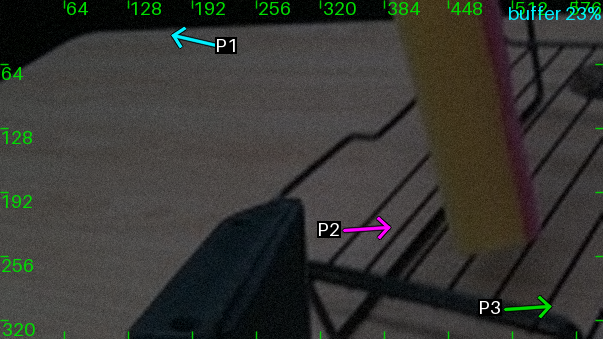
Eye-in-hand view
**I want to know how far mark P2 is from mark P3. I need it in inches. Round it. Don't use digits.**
Four inches.

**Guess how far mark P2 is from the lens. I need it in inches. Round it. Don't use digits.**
Fourteen inches.

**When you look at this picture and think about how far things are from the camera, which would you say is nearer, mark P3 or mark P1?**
Mark P3.

